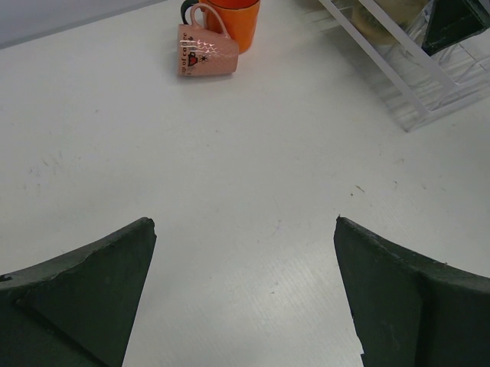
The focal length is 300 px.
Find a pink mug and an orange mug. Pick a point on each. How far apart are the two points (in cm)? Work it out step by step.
Pink mug: pixel (208, 53), depth: about 42.4 cm
Orange mug: pixel (239, 14), depth: about 42.8 cm
Gap across the image: about 7.2 cm
Depth gap = 42.8 - 42.4 = 0.4 cm
Distance = sqrt(gap across the image^2 + depth gap^2) = sqrt(7.2^2 + 0.4^2) = 7.2 cm
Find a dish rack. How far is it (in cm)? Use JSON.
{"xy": [423, 87], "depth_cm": 51.0}
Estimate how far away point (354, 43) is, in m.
0.539
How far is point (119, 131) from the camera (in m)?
0.419
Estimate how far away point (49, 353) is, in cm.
7.3
